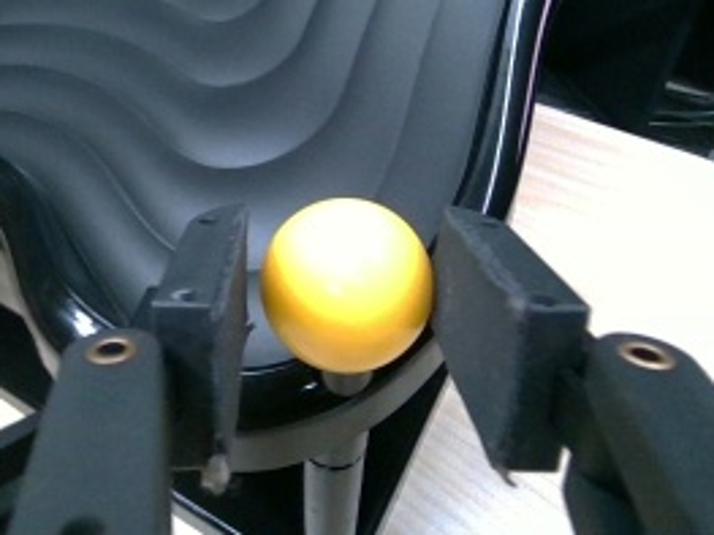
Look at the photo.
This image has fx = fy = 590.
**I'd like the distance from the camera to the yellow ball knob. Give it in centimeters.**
About 8.5 centimeters

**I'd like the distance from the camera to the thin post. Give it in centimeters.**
About 12.3 centimeters

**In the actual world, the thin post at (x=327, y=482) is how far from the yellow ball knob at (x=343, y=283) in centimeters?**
About 6.0 centimeters

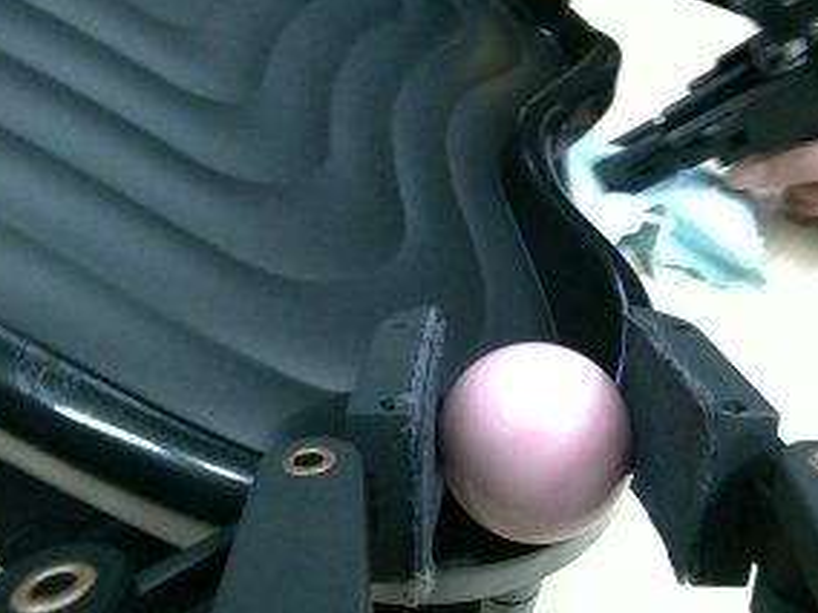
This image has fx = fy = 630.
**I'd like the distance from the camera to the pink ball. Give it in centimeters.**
About 8.9 centimeters

